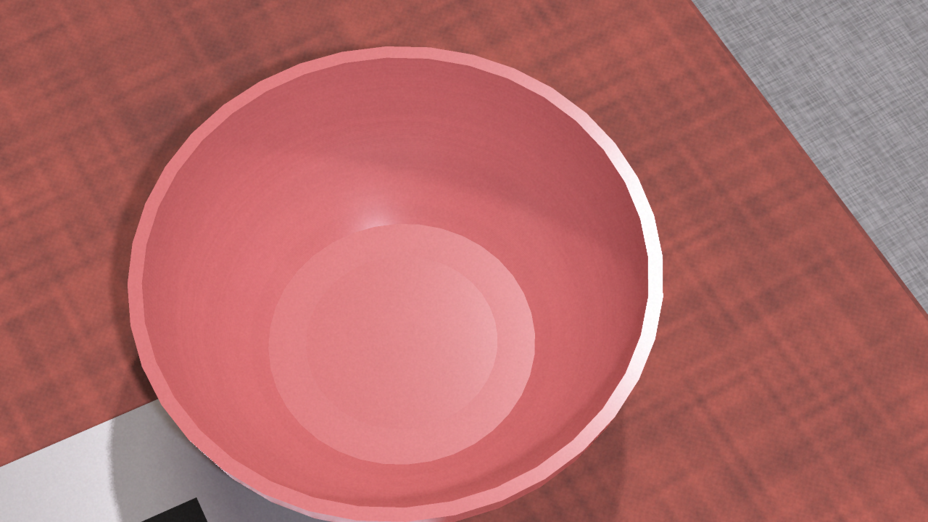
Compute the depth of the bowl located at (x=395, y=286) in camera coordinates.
19 inches

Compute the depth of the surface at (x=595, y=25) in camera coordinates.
20 inches

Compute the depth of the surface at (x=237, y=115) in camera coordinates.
18 inches

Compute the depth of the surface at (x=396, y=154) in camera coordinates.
19 inches

